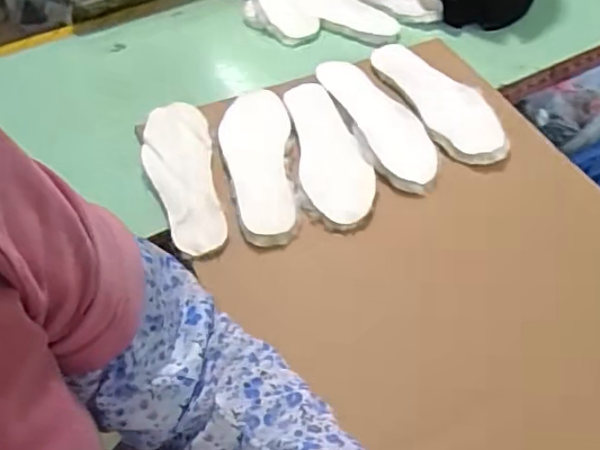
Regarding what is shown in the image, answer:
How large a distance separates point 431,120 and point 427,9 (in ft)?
0.88

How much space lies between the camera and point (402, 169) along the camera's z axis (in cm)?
80.2

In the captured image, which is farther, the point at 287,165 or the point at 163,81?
the point at 163,81

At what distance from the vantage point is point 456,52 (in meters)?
1.00

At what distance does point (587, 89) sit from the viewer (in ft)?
4.84

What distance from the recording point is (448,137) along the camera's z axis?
846mm

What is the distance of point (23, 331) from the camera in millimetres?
231

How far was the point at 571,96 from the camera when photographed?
1484 millimetres

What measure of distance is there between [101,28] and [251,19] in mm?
254

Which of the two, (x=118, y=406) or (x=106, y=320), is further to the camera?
(x=118, y=406)

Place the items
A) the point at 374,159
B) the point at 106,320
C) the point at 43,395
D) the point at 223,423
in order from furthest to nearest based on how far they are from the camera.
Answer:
1. the point at 374,159
2. the point at 223,423
3. the point at 106,320
4. the point at 43,395

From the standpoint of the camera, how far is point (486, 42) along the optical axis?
1002 mm

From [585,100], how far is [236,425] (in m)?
1.41

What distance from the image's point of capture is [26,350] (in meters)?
0.23

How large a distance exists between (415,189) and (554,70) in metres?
0.35

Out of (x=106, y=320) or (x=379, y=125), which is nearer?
(x=106, y=320)

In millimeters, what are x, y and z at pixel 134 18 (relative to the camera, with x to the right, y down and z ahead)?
(-285, -356, 1104)

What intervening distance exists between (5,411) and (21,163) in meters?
0.09

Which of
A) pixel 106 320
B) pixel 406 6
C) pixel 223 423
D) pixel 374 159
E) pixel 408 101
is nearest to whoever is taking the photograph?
pixel 106 320

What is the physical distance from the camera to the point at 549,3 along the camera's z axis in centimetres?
109.7

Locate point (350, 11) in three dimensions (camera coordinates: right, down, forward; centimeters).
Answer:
(8.5, -35.6, 105.4)

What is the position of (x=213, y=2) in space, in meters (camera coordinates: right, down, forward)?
(-0.149, -0.383, 1.097)

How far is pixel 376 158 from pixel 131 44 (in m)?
0.52
